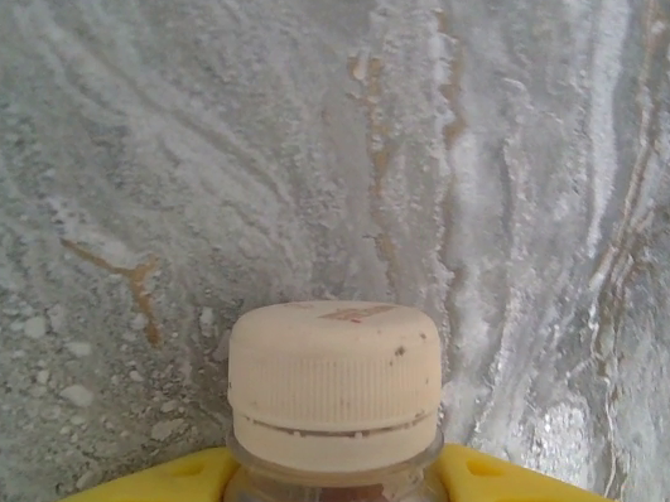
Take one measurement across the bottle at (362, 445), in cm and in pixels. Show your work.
Real span ≈ 3.3 cm
Edge pixels: (229, 445), (440, 445)
Span in pixels = 440 - 229 = 211 px
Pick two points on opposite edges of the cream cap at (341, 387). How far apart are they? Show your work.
Real span ≈ 3.1 cm
Edge pixels: (230, 387), (440, 387)
Span in pixels = 440 - 230 = 210 px
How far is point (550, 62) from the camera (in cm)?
11.2
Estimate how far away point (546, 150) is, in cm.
11.8
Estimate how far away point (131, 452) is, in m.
0.082
